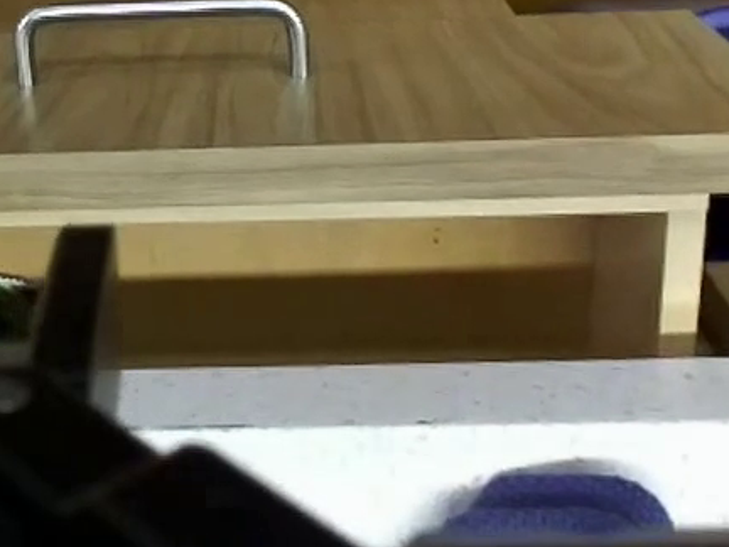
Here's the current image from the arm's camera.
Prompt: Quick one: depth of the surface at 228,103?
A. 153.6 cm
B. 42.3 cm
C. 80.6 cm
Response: B. 42.3 cm

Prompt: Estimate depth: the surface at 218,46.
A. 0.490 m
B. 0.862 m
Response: A. 0.490 m

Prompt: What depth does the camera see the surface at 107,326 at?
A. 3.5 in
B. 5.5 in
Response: B. 5.5 in

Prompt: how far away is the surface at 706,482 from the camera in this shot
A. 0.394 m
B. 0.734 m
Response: A. 0.394 m

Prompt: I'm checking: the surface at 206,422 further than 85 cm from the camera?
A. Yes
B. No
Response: B. No

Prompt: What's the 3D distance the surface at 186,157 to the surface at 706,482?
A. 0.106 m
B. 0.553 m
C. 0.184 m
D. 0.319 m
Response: C. 0.184 m

